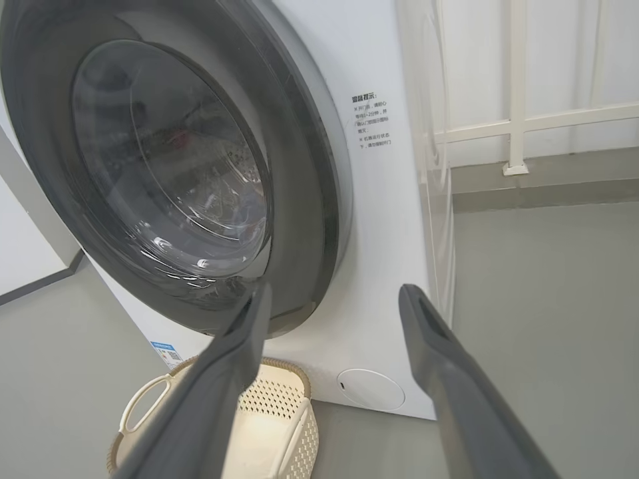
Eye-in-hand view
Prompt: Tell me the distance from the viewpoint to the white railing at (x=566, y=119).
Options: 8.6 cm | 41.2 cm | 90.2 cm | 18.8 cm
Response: 90.2 cm

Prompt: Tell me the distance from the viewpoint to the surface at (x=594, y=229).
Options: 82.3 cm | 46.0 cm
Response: 82.3 cm

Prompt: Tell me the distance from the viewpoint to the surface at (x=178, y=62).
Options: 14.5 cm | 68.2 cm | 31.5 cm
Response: 31.5 cm

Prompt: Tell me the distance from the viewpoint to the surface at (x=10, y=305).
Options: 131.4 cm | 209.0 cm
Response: 131.4 cm

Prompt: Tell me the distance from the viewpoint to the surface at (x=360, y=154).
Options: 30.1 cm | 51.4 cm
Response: 30.1 cm

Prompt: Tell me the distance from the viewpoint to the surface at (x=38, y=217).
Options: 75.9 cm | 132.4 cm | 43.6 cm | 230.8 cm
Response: 132.4 cm

